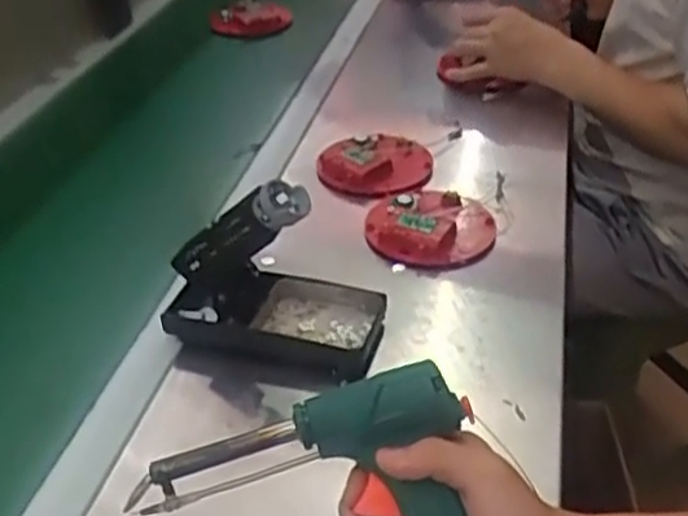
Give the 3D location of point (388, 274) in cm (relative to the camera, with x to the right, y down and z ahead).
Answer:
(3.8, 1.4, 71.3)

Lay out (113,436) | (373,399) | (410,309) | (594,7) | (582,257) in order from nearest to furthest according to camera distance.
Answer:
(373,399), (113,436), (410,309), (582,257), (594,7)

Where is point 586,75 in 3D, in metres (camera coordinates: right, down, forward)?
(0.285, -0.214, 0.963)

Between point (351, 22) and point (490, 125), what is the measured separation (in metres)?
0.300

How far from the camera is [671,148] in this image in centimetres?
88.3

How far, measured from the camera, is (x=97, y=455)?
602 millimetres

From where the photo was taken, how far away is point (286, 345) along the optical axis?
2.058 ft

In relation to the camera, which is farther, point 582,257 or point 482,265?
point 582,257

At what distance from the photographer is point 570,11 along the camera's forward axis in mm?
1077

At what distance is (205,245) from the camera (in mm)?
634

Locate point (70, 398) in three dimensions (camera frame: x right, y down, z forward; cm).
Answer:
(-42.8, 22.1, 130.5)

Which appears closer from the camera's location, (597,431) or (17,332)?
(597,431)

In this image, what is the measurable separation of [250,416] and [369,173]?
309 millimetres

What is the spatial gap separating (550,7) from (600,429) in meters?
0.549

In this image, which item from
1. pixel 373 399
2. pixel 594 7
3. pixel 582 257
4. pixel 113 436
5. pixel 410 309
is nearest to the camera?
pixel 373 399

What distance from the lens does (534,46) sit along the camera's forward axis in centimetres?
97.9

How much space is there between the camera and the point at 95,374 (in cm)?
139.0

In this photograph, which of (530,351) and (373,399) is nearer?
(373,399)

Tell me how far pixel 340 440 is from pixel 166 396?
221 mm

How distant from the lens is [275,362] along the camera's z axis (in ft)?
2.086

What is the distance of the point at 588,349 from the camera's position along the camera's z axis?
1002 mm

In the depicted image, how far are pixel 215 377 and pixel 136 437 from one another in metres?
0.080

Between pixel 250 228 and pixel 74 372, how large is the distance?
2.731ft
